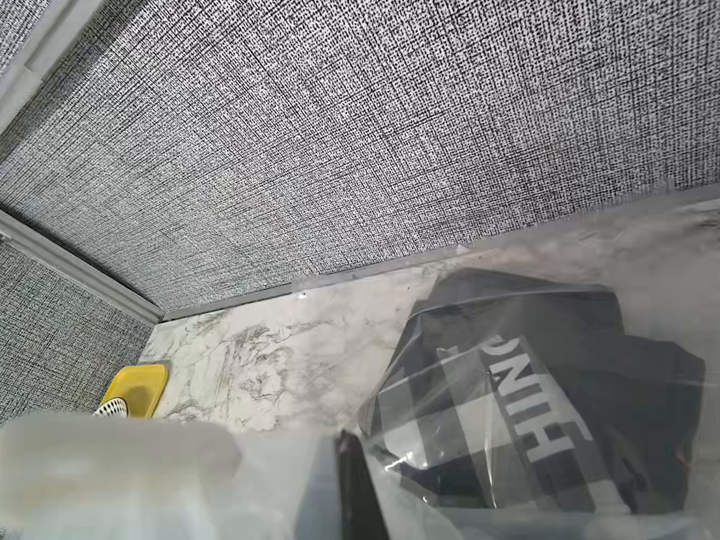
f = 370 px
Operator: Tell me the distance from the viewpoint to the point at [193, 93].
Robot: Approximately 44.4 centimetres
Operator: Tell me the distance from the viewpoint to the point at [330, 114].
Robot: Approximately 43.3 centimetres
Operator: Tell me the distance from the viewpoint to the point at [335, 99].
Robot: Approximately 41.6 centimetres
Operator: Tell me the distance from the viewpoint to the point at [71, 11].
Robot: Approximately 34.4 centimetres
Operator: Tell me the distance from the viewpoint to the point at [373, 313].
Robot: Approximately 55.8 centimetres
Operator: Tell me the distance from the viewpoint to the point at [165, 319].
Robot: Approximately 95.8 centimetres
